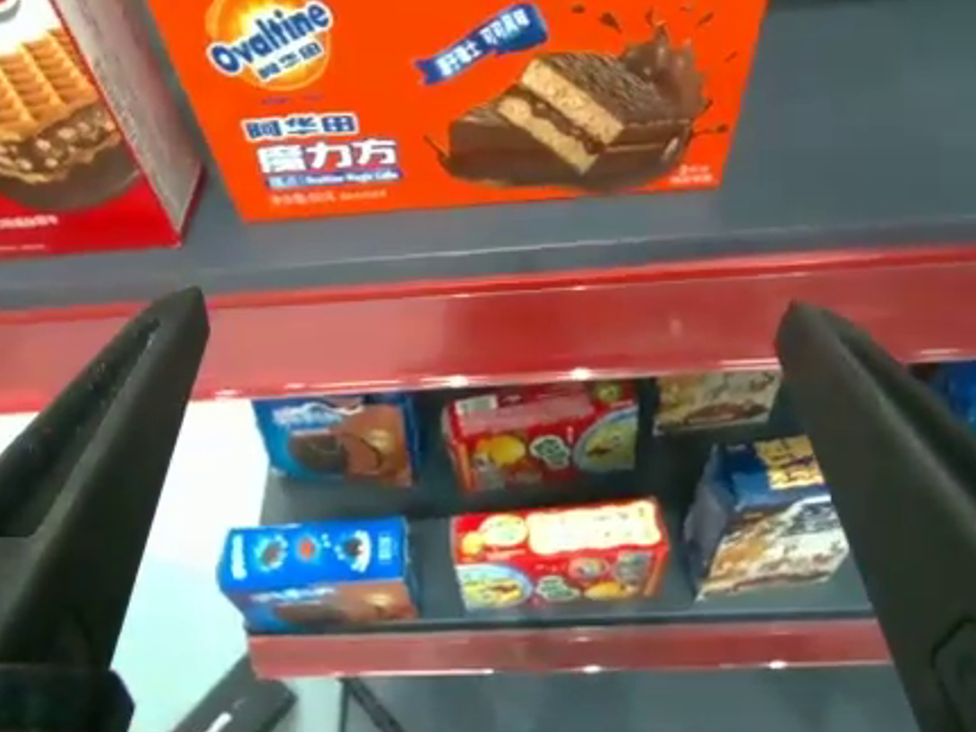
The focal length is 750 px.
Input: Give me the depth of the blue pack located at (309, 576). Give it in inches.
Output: 20.3 in, roughly.
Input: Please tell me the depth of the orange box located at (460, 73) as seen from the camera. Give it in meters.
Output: Somewhere near 0.214 m.
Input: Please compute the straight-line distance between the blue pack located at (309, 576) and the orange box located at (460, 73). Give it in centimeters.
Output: Looks like 39.2 cm.
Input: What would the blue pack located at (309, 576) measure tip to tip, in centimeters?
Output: I make the blue pack located at (309, 576) about 13.4 cm.
